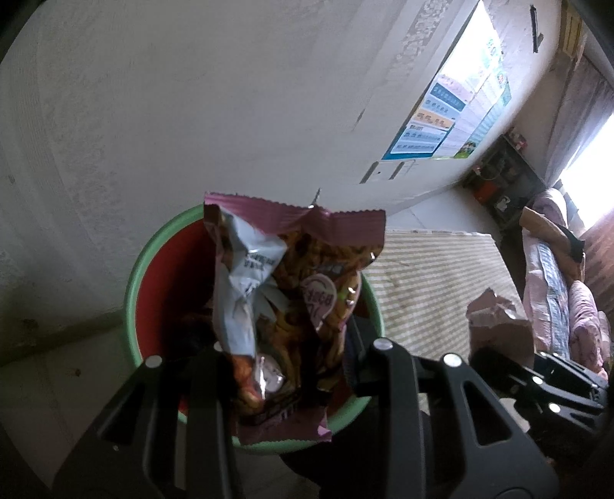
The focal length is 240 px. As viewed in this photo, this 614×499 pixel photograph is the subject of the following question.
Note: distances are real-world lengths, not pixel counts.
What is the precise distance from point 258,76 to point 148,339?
0.332 metres

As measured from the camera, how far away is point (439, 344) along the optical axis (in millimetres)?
264

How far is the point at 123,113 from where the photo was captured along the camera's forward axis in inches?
7.04

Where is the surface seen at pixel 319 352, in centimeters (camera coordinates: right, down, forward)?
(0.5, 4.0, 7.8)

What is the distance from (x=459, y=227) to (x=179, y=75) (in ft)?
5.833

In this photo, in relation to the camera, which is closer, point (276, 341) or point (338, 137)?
point (276, 341)

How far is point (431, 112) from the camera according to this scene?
0.551 m

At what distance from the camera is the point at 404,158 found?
714mm

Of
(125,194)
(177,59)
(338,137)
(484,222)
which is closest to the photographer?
(177,59)

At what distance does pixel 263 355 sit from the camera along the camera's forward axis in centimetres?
7.0

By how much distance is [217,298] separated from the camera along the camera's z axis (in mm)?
66

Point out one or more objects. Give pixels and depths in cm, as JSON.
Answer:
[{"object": "snack bag", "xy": [291, 292], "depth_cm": 8.5}]

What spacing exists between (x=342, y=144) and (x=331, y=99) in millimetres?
136

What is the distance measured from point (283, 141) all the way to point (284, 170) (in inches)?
3.00

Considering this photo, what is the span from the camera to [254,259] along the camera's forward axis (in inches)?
2.96

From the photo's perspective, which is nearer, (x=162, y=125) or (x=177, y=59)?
(x=177, y=59)

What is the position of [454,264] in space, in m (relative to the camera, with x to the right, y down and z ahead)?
(0.276, 0.043, 0.376)

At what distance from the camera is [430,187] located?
1276 millimetres
